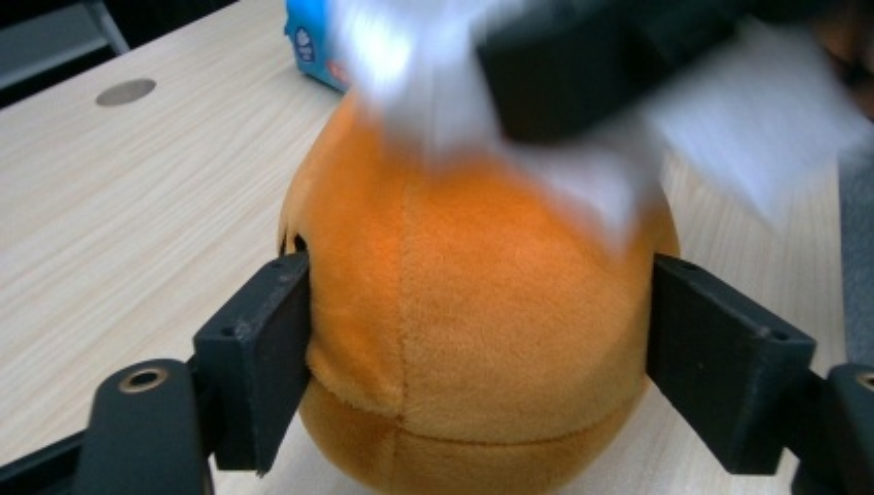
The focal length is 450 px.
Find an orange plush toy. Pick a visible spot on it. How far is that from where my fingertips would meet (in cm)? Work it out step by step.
Where the fingertips would meet: at (477, 273), depth ≈ 11.2 cm
Orange plush toy: at (477, 355), depth ≈ 7.4 cm
Forward = object depth - fingertip depth = 7.4 - 11.2 = -3.8 cm
Right of the fingertips ≈ -0.4 cm
Down from the fingertips ≈ 1.1 cm
Distance = √(forward² + right² + down²) = √((-3.8)² + (-0.4)² + 1.1²) = 4.0 cm
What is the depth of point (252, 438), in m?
0.066
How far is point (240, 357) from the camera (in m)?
0.063
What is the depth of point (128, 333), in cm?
20.7
